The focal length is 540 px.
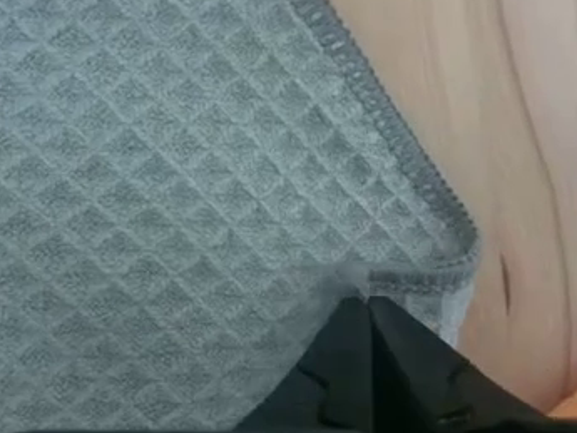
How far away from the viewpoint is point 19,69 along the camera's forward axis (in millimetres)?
99

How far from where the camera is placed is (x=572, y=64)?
133 millimetres

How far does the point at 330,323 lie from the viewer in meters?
0.091

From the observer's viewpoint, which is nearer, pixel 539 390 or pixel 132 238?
pixel 132 238

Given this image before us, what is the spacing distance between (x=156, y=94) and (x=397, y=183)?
5.3 cm

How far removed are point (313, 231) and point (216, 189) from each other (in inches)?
0.86

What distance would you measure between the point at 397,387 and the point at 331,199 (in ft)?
0.160

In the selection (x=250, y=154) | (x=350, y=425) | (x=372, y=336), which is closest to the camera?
(x=350, y=425)

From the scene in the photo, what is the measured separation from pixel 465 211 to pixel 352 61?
0.042 metres

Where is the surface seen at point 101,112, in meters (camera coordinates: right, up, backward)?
(-0.035, 0.019, -0.102)

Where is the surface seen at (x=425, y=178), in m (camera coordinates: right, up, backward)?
(0.030, 0.008, -0.118)

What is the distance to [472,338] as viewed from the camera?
0.405 feet

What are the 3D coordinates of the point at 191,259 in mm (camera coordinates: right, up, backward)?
(-19, -9, -108)

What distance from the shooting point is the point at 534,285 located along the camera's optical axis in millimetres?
128

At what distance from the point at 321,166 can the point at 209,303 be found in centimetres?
3.6

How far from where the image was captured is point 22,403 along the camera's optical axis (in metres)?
0.099

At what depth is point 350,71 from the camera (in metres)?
0.113

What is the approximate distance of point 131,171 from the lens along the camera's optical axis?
0.104 metres

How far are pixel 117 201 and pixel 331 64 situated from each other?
0.167 ft

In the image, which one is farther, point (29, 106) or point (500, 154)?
point (500, 154)

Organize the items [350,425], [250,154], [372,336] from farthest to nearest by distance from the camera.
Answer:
[250,154] → [372,336] → [350,425]

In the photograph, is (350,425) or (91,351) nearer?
(350,425)

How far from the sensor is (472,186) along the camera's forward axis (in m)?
0.124
